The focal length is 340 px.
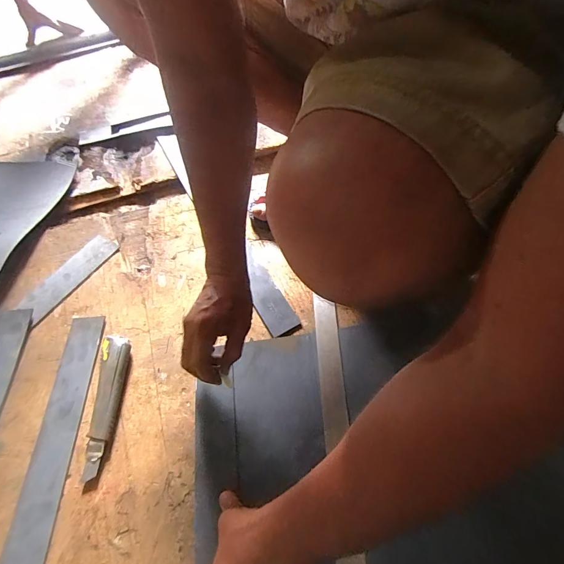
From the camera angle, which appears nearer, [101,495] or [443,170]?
[443,170]

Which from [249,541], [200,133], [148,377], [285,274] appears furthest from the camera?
[285,274]

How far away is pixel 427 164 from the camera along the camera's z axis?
154 millimetres

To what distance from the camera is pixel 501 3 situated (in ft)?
0.513

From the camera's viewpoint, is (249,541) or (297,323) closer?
(249,541)

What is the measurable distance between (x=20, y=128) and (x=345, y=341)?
88.2cm

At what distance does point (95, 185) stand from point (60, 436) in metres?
0.485

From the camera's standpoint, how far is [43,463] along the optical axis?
0.414m

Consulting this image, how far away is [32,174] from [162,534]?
0.731 m

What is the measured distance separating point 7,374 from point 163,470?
0.888ft

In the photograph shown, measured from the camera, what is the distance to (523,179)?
15.8cm

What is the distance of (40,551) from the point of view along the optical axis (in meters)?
0.371

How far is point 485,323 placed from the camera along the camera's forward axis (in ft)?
0.566

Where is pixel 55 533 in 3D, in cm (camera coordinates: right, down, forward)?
(-25.3, 28.2, 38.0)

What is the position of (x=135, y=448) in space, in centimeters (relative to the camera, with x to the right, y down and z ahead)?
(-18.4, 20.9, 42.8)

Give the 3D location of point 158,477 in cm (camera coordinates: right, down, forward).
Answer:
(-14.8, 23.5, 41.0)

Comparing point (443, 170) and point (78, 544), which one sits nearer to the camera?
point (443, 170)

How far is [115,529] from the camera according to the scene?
0.383 meters

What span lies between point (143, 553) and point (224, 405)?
171 millimetres

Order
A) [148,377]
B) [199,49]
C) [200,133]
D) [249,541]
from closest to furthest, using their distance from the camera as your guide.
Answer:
[249,541] < [199,49] < [200,133] < [148,377]

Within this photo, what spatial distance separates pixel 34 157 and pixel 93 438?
0.655m

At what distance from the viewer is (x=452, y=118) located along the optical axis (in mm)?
153

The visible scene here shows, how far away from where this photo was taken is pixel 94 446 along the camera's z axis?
0.419 meters
